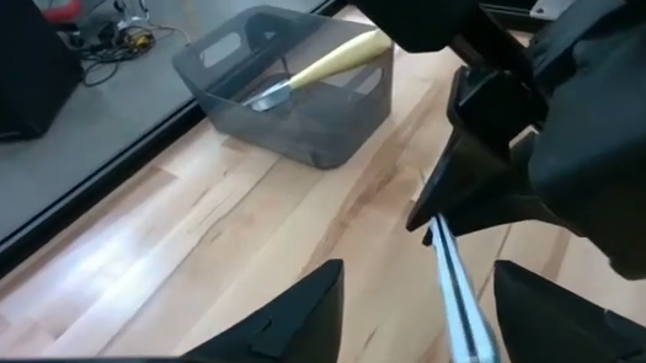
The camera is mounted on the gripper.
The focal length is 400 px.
the knife at 460,320 lateral displacement:
0.9 centimetres right.
